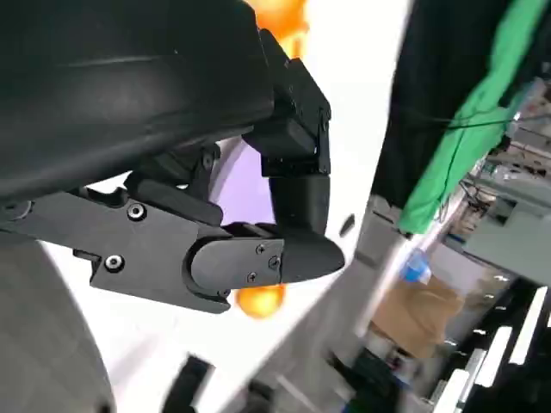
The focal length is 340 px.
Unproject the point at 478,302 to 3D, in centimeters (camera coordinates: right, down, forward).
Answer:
(302.9, 145.4, 513.7)

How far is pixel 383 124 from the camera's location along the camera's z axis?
59.2 centimetres

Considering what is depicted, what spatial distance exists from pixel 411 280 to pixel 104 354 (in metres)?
1.159

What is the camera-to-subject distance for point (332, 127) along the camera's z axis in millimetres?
454

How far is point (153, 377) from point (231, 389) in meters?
0.285

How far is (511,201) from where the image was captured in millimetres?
1247

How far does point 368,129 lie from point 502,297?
5725 mm

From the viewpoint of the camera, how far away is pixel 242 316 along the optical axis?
51.5cm

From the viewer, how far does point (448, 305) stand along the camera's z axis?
121.4 centimetres

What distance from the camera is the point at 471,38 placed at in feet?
2.013

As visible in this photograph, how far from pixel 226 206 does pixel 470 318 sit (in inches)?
228.46

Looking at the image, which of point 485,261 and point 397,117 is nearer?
point 397,117

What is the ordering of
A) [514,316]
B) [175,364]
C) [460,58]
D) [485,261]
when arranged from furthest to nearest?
[514,316]
[485,261]
[460,58]
[175,364]

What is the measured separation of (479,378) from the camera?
175.29 inches

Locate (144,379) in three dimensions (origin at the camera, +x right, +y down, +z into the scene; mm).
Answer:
(-155, 196, 382)

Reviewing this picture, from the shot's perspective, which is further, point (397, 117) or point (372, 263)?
point (372, 263)

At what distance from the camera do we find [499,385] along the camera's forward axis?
14.033 ft

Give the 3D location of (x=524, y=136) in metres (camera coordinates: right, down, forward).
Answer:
(4.019, -1.181, 5.508)

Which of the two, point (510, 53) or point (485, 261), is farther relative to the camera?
point (485, 261)

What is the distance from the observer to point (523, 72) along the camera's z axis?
833 mm

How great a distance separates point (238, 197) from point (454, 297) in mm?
1154

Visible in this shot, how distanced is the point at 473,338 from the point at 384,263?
495.9 centimetres

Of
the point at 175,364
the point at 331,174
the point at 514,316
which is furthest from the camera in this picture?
the point at 514,316
